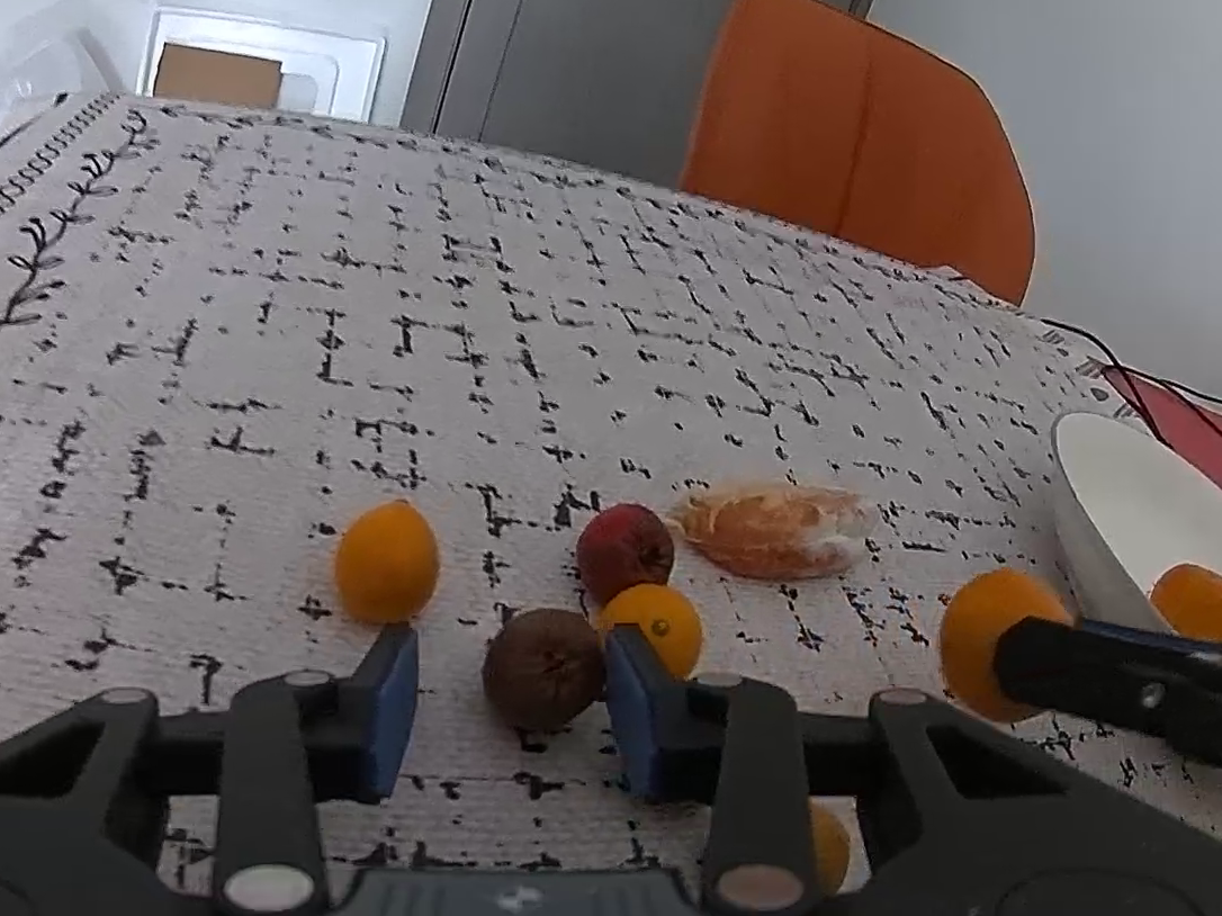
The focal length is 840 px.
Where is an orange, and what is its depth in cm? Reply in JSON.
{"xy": [384, 549], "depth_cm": 16.6}
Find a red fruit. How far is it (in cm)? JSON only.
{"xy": [627, 549], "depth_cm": 18.9}
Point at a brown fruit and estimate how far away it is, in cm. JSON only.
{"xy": [546, 666], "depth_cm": 15.0}
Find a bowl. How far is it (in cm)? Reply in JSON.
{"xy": [1133, 509], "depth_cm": 30.0}
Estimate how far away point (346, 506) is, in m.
0.192
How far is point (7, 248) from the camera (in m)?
0.237
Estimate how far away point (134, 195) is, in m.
0.287
